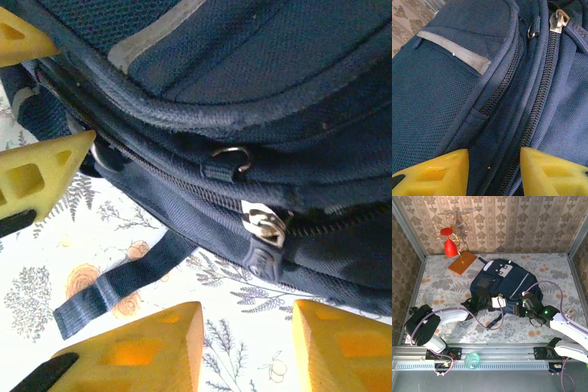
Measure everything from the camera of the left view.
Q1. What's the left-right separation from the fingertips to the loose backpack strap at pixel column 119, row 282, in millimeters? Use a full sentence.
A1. Seen from the wrist camera, the loose backpack strap at pixel column 119, row 282 is offset from the fingertips by 90 mm to the left.

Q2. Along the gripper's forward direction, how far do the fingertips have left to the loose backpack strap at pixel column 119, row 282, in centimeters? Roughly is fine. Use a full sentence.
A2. In the pointing direction, the distance still to close between the jaws and the loose backpack strap at pixel column 119, row 282 is 11 cm.

